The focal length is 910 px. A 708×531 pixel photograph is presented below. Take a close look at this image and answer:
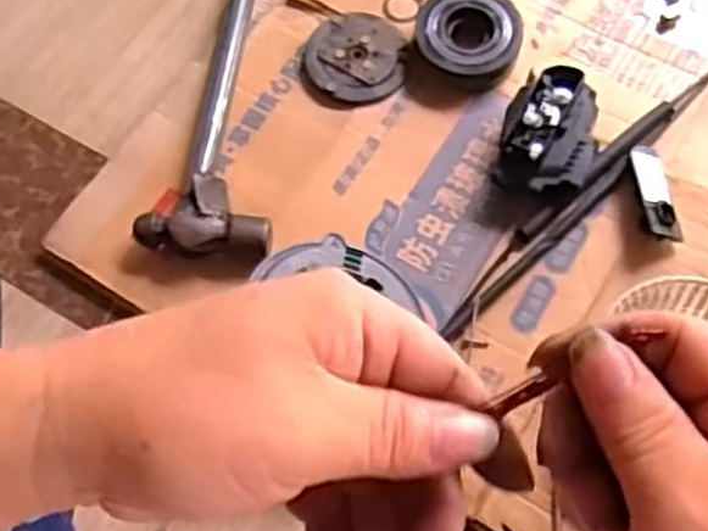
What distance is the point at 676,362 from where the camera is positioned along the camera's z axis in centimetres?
25.3

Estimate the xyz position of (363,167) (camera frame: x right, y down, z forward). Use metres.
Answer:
(0.009, -0.094, 0.867)

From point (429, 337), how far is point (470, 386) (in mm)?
20

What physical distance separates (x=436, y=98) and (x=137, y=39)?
0.338 metres

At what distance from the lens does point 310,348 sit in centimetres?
24.3

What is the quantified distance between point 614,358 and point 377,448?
0.229 feet

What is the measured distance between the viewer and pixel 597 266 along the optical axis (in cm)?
81.0

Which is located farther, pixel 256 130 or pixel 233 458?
pixel 256 130

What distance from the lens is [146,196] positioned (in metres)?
0.857

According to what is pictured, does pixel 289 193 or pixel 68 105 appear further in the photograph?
pixel 68 105

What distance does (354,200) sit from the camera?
853 mm

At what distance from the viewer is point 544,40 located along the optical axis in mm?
919

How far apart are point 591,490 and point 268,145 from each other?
26.02 inches

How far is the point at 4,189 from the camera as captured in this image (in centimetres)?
89.9

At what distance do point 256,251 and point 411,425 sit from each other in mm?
574

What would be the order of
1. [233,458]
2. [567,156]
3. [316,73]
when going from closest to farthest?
[233,458]
[567,156]
[316,73]

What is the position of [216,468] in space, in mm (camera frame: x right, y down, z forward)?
(-34, 51, 231)

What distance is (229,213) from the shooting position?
81.8 cm

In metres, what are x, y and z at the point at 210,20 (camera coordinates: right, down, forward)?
(-0.155, -0.266, 0.977)

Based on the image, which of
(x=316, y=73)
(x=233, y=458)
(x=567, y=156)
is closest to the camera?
(x=233, y=458)

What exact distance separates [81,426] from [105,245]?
626 millimetres

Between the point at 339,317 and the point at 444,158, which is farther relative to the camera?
the point at 444,158

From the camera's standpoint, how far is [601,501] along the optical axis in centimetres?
26.0
